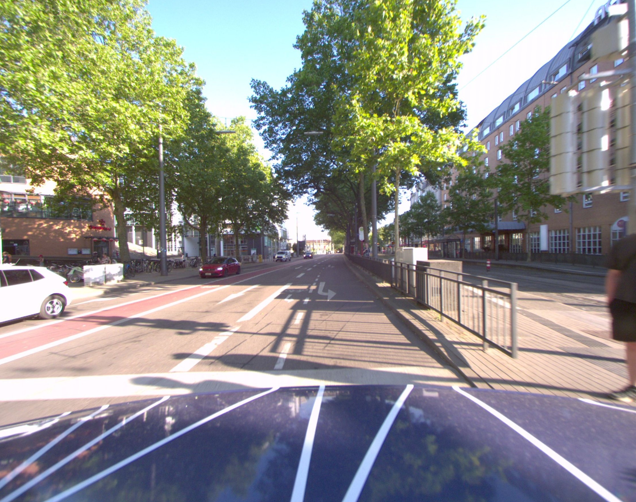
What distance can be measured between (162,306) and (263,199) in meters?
26.5

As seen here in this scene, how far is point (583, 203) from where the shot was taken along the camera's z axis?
123 inches

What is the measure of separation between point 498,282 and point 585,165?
10.6 m

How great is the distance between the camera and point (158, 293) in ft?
38.7

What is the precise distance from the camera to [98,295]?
11300 mm

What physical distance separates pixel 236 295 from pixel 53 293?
518cm

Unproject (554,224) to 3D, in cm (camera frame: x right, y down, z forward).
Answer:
(3127, -348, 3365)

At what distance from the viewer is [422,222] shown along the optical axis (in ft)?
154

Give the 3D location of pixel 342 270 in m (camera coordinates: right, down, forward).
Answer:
(1.99, 1.56, 20.54)

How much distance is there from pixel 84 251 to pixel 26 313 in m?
41.1

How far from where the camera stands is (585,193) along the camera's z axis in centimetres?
332

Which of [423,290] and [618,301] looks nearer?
[618,301]

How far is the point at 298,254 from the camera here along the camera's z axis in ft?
255

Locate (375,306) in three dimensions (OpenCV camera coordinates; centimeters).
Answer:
(166, 159, 738)

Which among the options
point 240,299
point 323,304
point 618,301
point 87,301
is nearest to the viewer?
point 618,301

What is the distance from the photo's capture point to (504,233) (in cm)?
4407

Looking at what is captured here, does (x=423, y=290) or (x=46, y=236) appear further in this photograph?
(x=46, y=236)

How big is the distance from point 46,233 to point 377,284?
149 feet

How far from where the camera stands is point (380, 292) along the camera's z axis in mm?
8962

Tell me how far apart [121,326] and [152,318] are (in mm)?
763

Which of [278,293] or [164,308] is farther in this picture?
[278,293]

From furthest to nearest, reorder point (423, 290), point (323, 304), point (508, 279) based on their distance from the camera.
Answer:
1. point (508, 279)
2. point (323, 304)
3. point (423, 290)

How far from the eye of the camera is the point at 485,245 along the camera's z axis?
46848 millimetres
